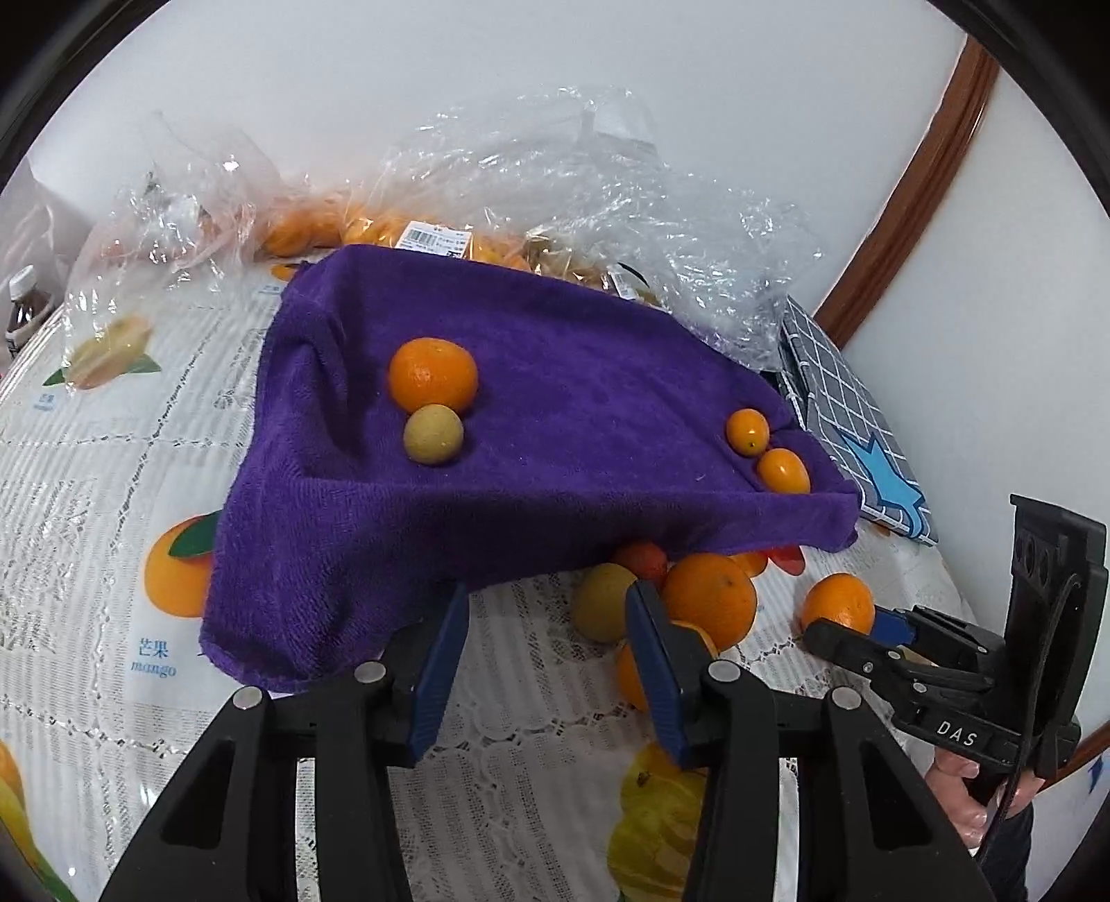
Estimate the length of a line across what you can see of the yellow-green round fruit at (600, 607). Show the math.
Physical size ≈ 2.8 cm
Edge pixels: (593, 641), (610, 563)
Apparent size = √((610 - 593)² + (641 - 563)²) = 80 px
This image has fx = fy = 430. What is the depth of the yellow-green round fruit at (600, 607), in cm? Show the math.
Distance from the camera = focal length × physical size / apparent size = 430 × 2.8 / 80 = 15.1 cm
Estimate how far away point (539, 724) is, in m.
0.119
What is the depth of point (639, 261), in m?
0.339
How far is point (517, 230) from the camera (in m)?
0.346
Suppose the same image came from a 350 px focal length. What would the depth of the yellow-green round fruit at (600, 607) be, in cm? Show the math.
Distance from the camera = focal length × physical size / apparent size = 350 × 2.8 / 80 = 12.2 cm
